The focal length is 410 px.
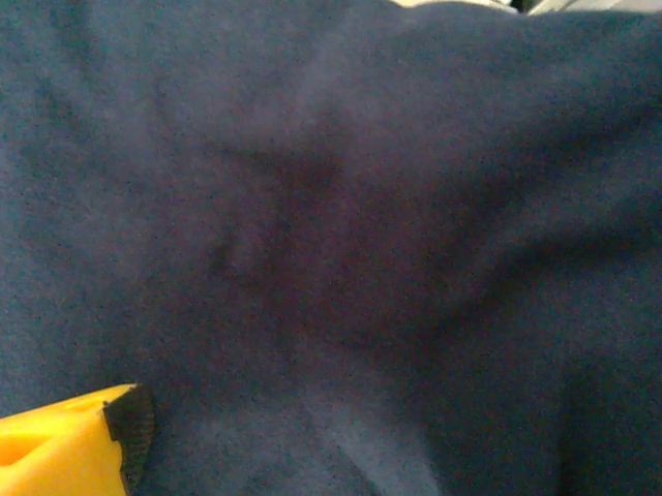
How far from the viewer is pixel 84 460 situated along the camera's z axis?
7.0cm

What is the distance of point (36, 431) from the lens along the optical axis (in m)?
0.07

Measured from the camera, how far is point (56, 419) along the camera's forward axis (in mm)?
74

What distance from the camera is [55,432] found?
69 millimetres
